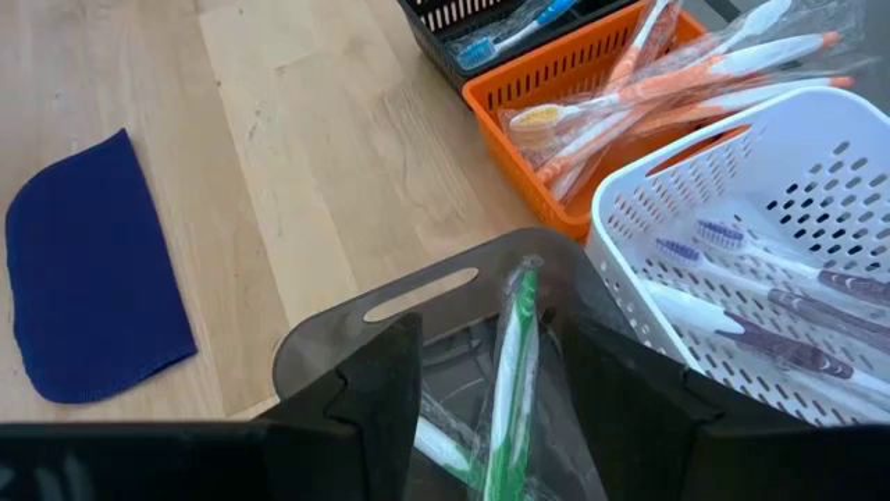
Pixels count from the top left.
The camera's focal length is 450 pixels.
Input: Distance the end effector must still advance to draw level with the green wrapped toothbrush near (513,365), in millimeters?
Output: 86mm
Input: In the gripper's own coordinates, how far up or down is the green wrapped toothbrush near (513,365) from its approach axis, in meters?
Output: down 0.069m
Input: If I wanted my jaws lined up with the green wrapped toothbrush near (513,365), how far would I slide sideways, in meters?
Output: right 0.021m
